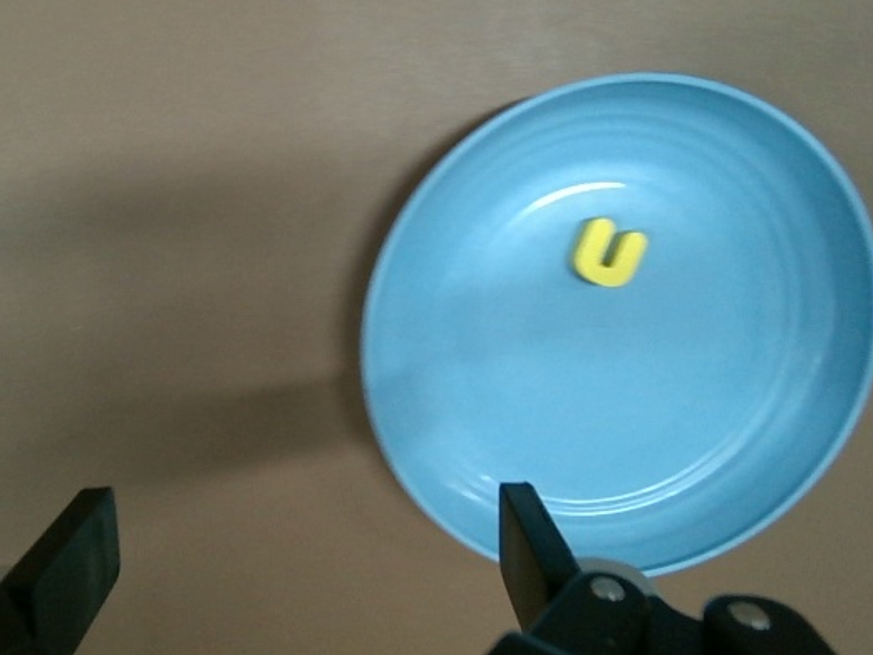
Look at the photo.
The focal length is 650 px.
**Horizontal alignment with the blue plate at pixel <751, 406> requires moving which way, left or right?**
right

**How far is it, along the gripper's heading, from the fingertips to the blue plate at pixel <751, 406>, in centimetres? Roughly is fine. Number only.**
10

